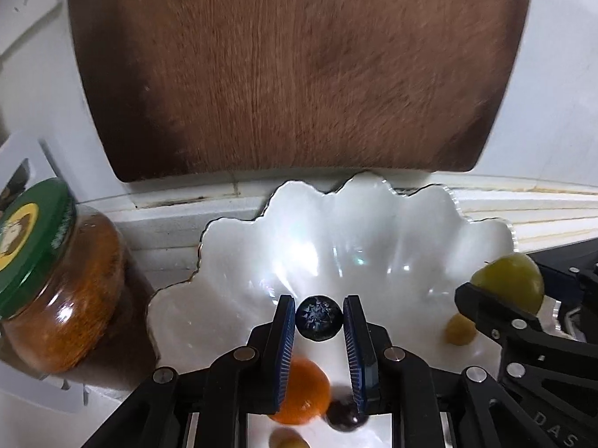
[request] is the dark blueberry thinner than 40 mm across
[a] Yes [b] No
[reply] [a] Yes
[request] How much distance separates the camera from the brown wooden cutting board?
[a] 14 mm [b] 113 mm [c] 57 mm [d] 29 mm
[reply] [b] 113 mm
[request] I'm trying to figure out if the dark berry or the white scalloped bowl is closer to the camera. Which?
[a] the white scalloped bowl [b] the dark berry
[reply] [b] the dark berry
